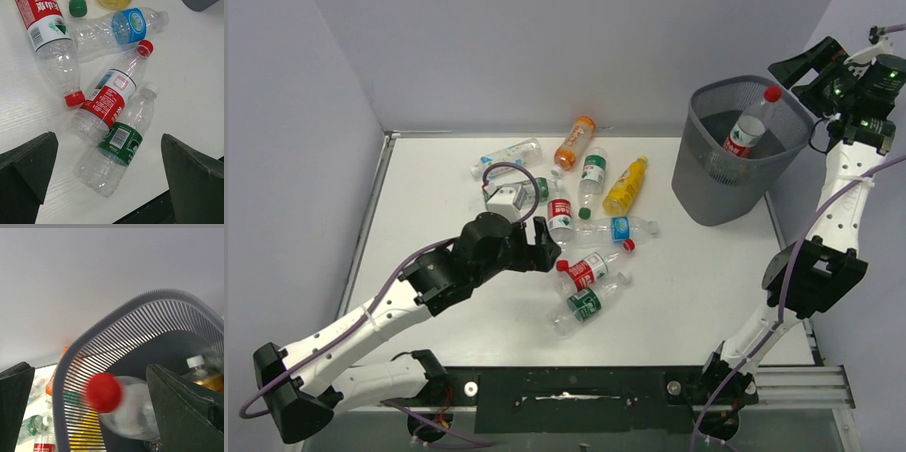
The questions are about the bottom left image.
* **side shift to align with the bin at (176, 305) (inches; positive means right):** +5
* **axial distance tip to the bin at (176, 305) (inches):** 5
